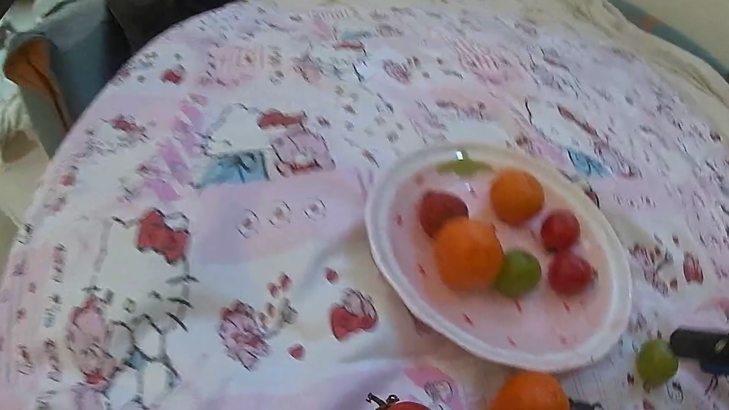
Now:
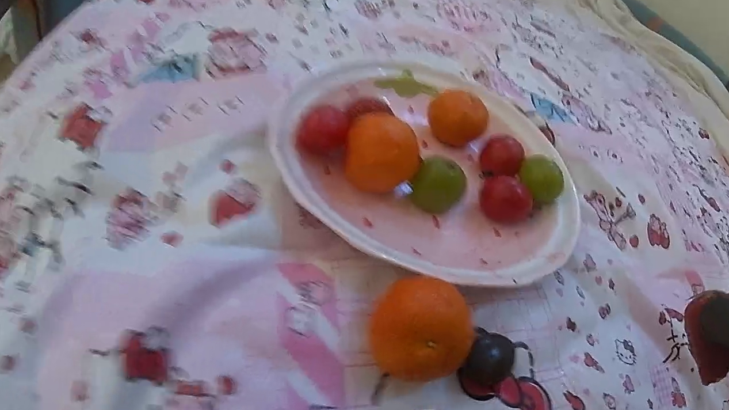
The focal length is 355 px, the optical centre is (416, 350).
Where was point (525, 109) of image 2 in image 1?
[569, 173]
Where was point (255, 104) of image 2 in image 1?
[338, 206]
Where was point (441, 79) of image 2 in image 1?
[491, 155]
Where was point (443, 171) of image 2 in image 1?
[522, 264]
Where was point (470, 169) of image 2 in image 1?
[535, 246]
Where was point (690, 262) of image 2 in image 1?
[722, 290]
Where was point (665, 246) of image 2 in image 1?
[700, 280]
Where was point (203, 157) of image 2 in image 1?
[304, 267]
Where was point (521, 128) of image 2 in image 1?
[571, 197]
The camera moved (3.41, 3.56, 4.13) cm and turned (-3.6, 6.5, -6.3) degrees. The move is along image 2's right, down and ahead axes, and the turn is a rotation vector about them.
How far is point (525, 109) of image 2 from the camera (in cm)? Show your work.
In image 1: (569, 173)
Lens distortion: too large to triangulate
Estimated depth ~ 22.6 cm
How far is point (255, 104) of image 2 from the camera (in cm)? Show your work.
In image 1: (338, 206)
Lens distortion: too large to triangulate
Estimated depth ~ 16.0 cm
